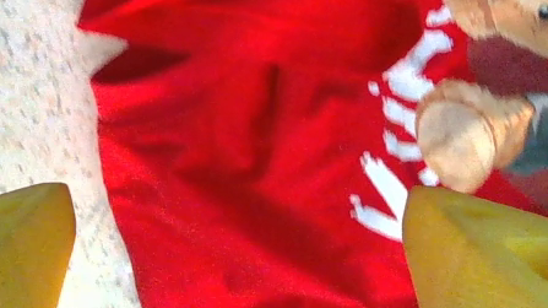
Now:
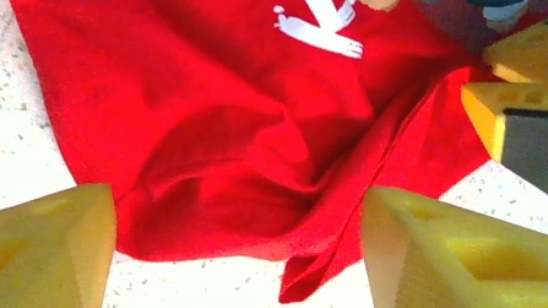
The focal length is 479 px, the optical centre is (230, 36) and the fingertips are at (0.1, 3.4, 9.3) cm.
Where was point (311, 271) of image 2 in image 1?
out of view
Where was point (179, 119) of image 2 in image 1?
[258, 303]
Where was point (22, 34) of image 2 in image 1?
[117, 226]
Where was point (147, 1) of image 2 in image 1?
[228, 203]
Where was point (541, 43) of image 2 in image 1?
out of view
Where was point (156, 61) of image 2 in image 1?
[235, 256]
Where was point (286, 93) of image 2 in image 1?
[364, 277]
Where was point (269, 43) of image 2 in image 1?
[345, 230]
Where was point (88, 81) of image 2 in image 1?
[173, 267]
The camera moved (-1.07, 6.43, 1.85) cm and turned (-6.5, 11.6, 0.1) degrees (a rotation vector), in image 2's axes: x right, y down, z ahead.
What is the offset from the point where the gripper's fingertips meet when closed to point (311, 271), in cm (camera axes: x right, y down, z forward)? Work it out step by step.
Same point in image 1: out of view, so can't triangulate
Estimated depth ≈ 23.5 cm
Right of the camera ≈ 4.0 cm
Down from the camera ≈ 11.7 cm
Offset = (right, down, depth) - fingertips = (4.0, 11.7, 23.5) - (0.1, 3.4, 9.3) = (3.9, 8.3, 14.2) cm
Would closing now pinch that exact spot? no
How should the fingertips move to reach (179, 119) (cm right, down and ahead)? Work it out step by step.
Same point in image 1: (258, 303)
Lens distortion: small
Without the rotation = (258, 303) rotated by (6.5, -11.6, -0.1) degrees = (162, 238)
Shift in y = 238 - 119 = 119 px
Pixels from centre = 238 - 36 = 202 px
Depth = (focal length * move down - pixels from centre * move ahead) / shift = (479 * 6.43 - 202 * 1.85) / 119 = (3079.97 - 373.7) / 119 = 2706.27 / 119 = 22.7 cm
Right of the camera = (x - centre x) * depth / focal length = (179 - 230) * 22.7 / 479 = -2.4 cm
Down from the camera = (y - centre y) * depth / focal length = (119 - 36) * 22.7 / 479 = 3.9 cm
Offset = (right, down, depth) - fingertips = (-2.4, 3.9, 22.7) - (0.1, 3.4, 9.3) = (-2.5, 0.5, 13.4) cm
Would closing now pinch that exact spot? no
